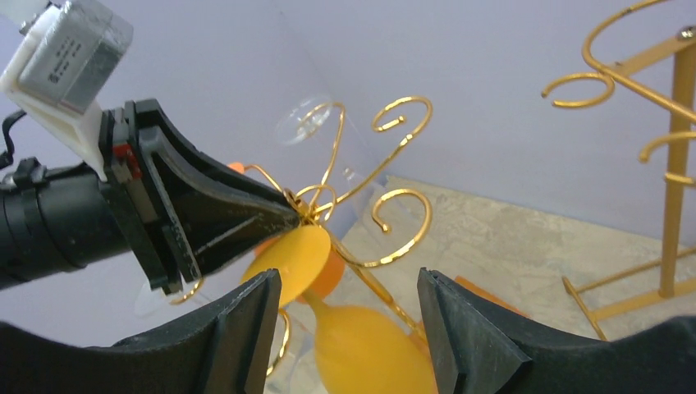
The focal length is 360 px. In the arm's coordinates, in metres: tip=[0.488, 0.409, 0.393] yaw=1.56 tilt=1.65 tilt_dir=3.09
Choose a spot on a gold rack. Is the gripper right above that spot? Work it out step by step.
Gold rack: pixel (677, 47)
Spot straight below the gripper: below the image
Gap right in the image ≈ 0.185 m
Gap up in the image ≈ 0.098 m
Image right, in the arm's axes = (cos(yaw), sin(yaw)) = (cos(1.56), sin(1.56)) = (0.011, 1.000)
Image up, in the arm's axes = (-sin(yaw), cos(yaw)) = (-1.000, 0.011)
Move = gap right × image right + gap up × image up = 0.185 × (0.011, 1.000) + 0.098 × (-1.000, 0.011) = (-0.096, 0.186) m
Goal = tip + move = (0.488, 0.409) + (-0.096, 0.186) = (0.392, 0.595) m
Length of the move = √((-0.096)² + 0.186²) = 0.209 m
Lined up (within 0.02 m)? 0.209 ≥ 0.02, so no
